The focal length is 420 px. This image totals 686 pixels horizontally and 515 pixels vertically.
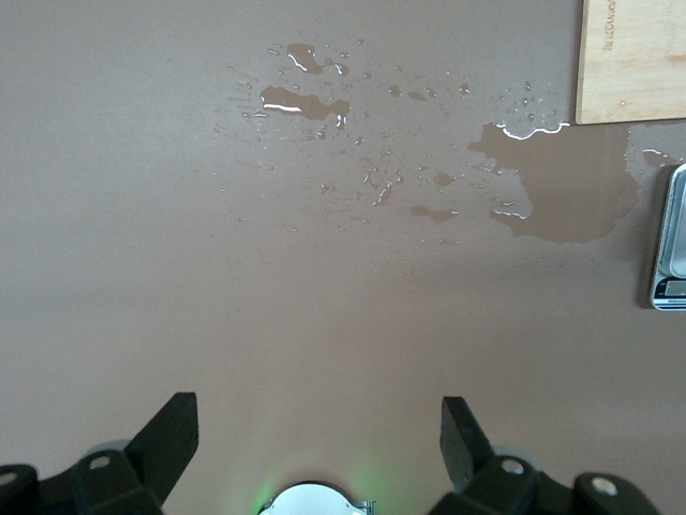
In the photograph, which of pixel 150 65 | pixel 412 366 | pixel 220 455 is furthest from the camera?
pixel 220 455

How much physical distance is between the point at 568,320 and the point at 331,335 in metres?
0.351

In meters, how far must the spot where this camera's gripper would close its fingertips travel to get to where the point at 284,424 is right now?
0.550

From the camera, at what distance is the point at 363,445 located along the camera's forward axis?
67.4cm

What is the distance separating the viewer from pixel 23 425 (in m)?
0.684

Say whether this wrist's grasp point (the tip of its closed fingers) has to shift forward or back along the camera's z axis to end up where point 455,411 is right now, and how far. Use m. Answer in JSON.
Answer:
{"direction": "back", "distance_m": 0.028}

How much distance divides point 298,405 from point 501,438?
1.079 feet

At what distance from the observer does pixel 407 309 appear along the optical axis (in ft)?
2.008

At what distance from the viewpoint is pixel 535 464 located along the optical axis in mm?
672

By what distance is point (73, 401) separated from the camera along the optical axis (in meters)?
0.670

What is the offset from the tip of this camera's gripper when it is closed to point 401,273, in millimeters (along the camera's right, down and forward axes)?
(89, -47, 434)

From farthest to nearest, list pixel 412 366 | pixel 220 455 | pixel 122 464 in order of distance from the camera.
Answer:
pixel 220 455 > pixel 412 366 > pixel 122 464

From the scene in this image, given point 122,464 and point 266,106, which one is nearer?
point 122,464

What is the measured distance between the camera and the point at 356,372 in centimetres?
64.1

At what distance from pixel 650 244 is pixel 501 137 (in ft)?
0.861

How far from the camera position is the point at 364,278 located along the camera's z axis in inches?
23.72

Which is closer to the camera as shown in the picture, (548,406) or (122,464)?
(122,464)

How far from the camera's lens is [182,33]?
0.527 metres

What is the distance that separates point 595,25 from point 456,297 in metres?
0.383

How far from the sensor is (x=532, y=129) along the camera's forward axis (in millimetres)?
542

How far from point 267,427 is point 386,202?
407 mm

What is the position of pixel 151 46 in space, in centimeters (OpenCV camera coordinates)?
(-25.1, -27.8, 53.2)

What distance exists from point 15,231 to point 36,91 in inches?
7.91

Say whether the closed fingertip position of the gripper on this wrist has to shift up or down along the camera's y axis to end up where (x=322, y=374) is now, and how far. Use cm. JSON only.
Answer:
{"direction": "down", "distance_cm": 11.3}

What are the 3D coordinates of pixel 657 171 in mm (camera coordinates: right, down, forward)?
(416, -122, 551)

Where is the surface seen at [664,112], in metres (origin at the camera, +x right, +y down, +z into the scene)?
(0.399, -0.188, 0.518)

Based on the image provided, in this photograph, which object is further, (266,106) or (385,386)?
(385,386)
